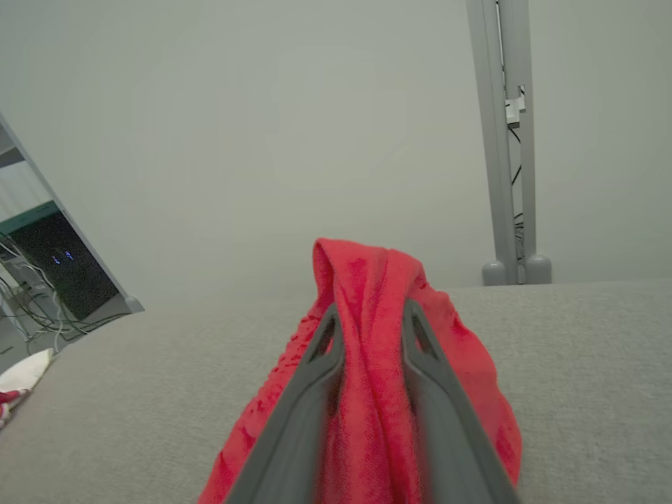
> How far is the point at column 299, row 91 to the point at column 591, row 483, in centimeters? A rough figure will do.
57cm
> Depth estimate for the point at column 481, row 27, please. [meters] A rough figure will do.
0.44m
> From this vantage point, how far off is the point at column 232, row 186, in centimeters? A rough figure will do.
68cm
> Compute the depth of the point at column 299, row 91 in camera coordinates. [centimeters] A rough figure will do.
56cm
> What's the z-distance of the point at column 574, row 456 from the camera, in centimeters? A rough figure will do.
15cm
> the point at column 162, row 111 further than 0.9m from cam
Nope
